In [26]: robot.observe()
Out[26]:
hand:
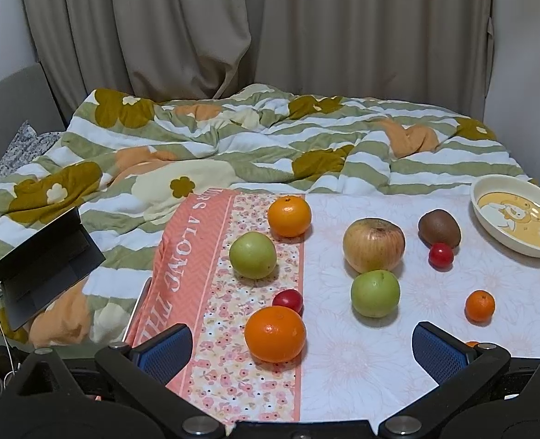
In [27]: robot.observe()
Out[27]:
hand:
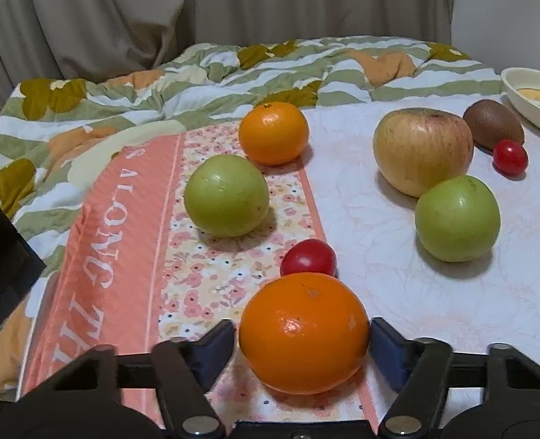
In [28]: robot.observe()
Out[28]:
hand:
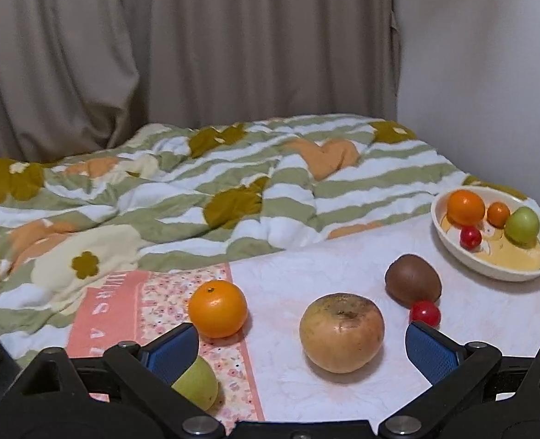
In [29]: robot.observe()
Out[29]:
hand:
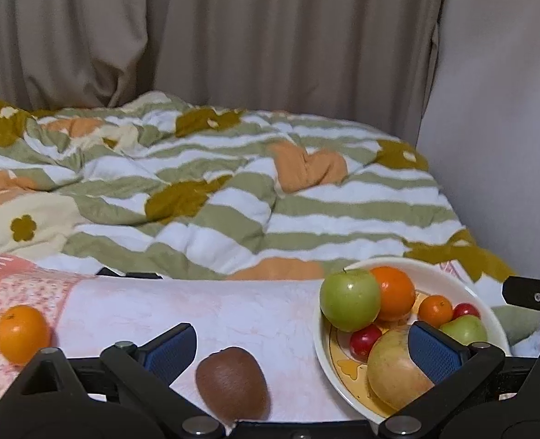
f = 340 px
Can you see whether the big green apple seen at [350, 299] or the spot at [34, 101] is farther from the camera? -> the spot at [34, 101]
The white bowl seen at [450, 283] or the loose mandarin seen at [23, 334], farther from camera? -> the white bowl
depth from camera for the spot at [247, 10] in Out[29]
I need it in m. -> 1.123m
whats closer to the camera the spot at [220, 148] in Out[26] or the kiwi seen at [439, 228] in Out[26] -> the kiwi seen at [439, 228] in Out[26]
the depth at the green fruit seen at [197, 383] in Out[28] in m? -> 0.246m
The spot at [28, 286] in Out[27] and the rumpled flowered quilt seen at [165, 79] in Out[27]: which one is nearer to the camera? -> the spot at [28, 286] in Out[27]
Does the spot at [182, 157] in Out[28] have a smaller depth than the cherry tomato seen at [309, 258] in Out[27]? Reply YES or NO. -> NO
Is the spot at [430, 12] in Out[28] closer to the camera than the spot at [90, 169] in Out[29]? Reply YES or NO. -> NO
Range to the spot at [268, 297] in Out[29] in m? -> 0.349m
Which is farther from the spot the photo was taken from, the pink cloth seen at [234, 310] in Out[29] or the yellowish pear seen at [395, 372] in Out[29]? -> the pink cloth
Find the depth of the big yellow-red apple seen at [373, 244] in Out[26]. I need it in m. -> 0.363m
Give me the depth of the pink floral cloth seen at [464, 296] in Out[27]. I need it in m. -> 0.172m
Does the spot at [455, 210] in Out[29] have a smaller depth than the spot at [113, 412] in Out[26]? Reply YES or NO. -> NO
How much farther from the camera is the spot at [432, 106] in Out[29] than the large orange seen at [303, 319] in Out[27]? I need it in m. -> 1.047m
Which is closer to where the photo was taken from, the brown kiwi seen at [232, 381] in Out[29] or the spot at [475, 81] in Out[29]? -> the brown kiwi seen at [232, 381] in Out[29]
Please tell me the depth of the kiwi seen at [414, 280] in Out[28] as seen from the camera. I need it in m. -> 0.324m
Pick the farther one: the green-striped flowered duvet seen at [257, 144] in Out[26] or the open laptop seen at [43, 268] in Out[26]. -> the green-striped flowered duvet
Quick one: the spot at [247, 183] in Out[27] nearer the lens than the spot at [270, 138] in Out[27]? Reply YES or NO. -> YES
